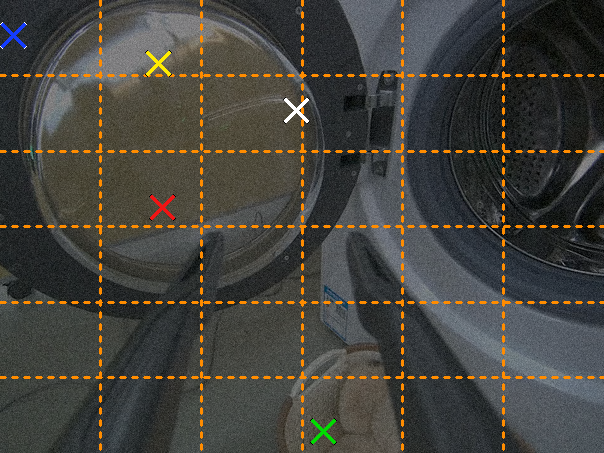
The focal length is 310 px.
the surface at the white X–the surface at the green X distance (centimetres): 49
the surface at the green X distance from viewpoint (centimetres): 50
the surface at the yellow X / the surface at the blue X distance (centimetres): 12
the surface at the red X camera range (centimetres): 34
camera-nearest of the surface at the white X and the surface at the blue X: surface at the blue X
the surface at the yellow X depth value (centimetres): 28
